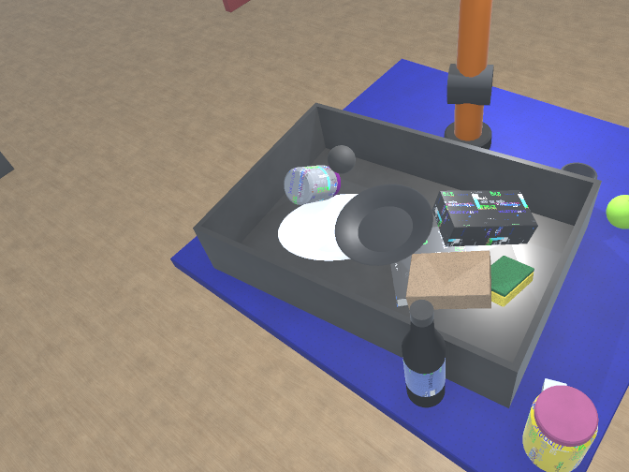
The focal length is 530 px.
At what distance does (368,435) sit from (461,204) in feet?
2.88

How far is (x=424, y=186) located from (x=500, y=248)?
234mm

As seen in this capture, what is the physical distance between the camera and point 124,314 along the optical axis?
1.93 metres

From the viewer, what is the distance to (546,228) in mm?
979

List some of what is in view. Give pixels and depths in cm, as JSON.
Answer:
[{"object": "jar", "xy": [311, 184], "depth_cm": 101.3}, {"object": "box", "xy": [451, 279], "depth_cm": 82.2}, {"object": "sponge", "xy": [508, 279], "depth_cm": 84.0}, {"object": "bottle", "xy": [424, 357], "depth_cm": 69.6}]

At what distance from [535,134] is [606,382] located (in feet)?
1.93

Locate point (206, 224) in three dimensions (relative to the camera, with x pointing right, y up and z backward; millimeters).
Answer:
(-196, 22, -991)

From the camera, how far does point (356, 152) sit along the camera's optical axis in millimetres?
1190

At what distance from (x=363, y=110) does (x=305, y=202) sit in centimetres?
40.0

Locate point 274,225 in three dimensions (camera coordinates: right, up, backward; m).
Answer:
(-0.081, 0.023, -1.111)

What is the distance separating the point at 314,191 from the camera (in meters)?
1.02

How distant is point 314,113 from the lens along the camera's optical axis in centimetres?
115.7

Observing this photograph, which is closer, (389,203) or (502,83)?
(389,203)

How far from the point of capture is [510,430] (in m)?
0.76

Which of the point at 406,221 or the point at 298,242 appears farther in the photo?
the point at 298,242

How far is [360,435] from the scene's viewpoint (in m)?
1.49

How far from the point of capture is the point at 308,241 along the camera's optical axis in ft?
3.35
